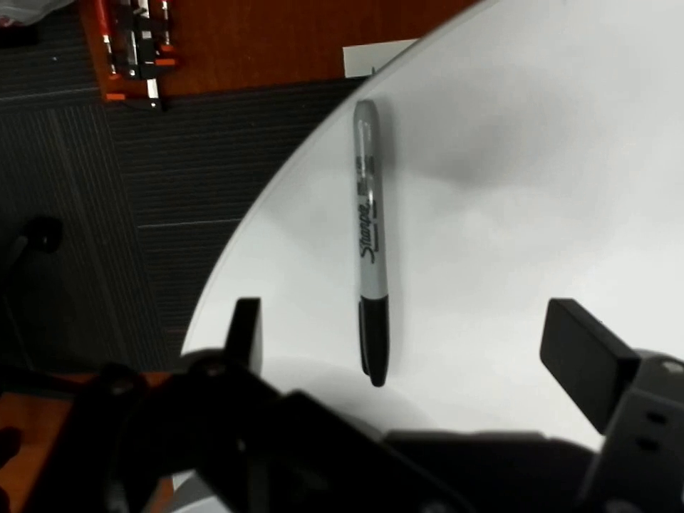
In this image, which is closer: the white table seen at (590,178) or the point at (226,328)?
The white table seen at (590,178) is closer to the camera.
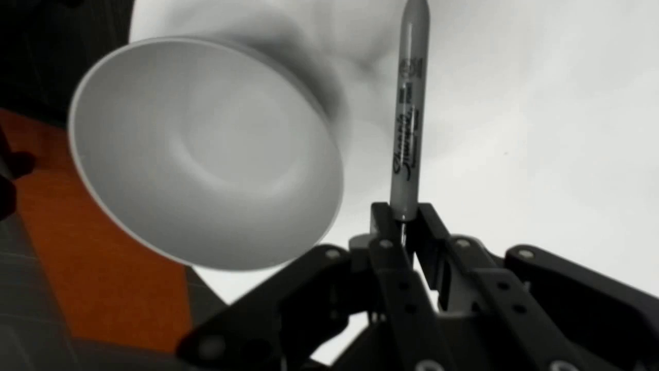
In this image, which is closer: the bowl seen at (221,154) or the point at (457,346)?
The point at (457,346) is closer to the camera.
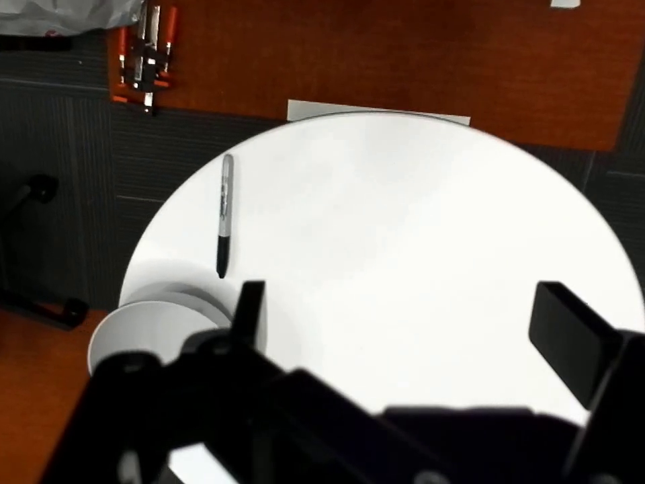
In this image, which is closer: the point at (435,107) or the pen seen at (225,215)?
The pen seen at (225,215) is closer to the camera.
